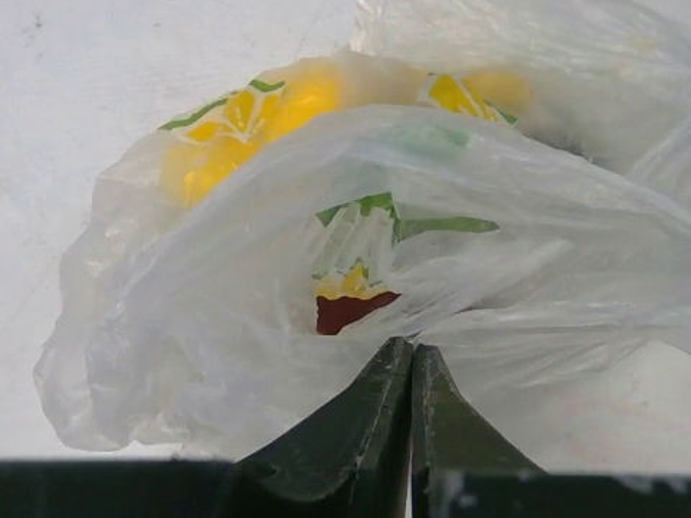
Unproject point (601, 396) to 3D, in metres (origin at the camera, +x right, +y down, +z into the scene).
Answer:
(0.147, 0.079, 0.340)

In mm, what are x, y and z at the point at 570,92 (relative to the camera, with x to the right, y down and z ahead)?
(85, -63, 229)

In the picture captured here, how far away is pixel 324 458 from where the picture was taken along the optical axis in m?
0.080

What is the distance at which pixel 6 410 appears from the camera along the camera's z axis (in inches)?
13.17

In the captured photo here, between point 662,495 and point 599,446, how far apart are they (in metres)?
0.341

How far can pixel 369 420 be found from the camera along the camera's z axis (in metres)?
0.094

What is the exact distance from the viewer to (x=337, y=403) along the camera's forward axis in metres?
0.102

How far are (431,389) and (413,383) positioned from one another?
0.054 ft

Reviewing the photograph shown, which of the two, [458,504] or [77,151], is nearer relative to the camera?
[458,504]

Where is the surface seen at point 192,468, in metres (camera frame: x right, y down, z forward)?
(-0.008, 0.011, 0.034)

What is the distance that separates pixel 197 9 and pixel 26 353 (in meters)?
0.227

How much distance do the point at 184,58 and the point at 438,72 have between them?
21.6 cm

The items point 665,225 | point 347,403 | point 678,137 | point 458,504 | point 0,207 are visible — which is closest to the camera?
point 458,504

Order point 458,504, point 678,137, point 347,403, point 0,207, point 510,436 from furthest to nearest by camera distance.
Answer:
point 0,207 > point 510,436 > point 678,137 > point 347,403 > point 458,504

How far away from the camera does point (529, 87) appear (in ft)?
0.759

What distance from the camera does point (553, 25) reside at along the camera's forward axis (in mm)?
225

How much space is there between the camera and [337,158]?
7.62 inches

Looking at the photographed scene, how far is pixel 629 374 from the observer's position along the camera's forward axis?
1.128 ft

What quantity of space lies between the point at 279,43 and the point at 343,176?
9.40 inches

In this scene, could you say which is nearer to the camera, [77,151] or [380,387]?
[380,387]

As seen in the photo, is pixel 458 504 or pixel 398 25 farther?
pixel 398 25

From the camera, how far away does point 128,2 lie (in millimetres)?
410

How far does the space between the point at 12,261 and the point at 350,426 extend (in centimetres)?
32.1
